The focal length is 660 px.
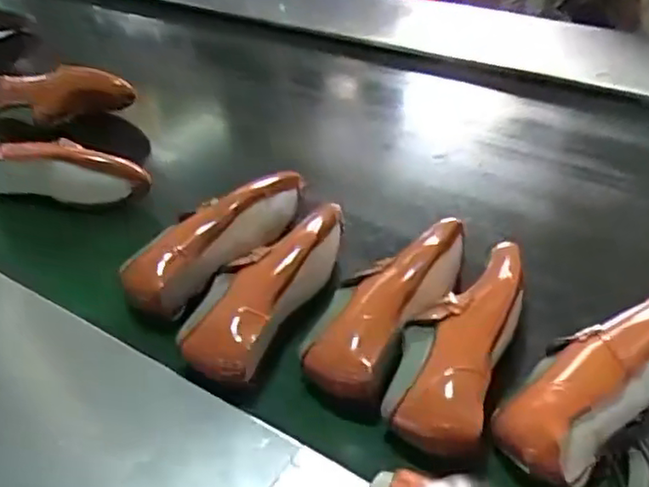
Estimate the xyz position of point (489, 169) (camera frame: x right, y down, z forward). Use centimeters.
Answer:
(23.7, -10.6, 94.7)

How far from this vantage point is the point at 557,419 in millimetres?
559

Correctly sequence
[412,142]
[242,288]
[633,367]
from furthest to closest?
1. [412,142]
2. [242,288]
3. [633,367]

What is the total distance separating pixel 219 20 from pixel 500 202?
820mm

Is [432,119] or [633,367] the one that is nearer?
[633,367]

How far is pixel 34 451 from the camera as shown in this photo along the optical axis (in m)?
0.61

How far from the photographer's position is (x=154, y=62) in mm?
1525

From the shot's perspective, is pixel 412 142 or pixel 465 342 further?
pixel 412 142

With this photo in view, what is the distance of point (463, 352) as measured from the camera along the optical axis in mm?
590

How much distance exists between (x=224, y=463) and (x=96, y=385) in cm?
16.7

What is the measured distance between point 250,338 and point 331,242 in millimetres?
161

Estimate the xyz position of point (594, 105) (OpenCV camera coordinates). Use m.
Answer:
(0.415, -0.211, 1.010)

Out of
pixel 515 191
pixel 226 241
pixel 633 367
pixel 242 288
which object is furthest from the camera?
pixel 515 191

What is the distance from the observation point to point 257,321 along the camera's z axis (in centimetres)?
66.0

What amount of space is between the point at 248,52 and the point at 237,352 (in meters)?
0.79

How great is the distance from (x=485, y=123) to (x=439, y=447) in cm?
60.5

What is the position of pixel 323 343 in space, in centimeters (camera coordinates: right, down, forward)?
(-0.1, 9.8, 64.3)

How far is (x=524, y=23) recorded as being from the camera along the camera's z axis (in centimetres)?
119.7

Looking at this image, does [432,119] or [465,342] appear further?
[432,119]

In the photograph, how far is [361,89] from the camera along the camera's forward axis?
3.770 feet

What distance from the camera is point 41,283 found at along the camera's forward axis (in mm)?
1029

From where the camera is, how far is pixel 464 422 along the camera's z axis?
57.0cm

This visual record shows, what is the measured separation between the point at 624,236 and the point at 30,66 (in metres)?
1.40
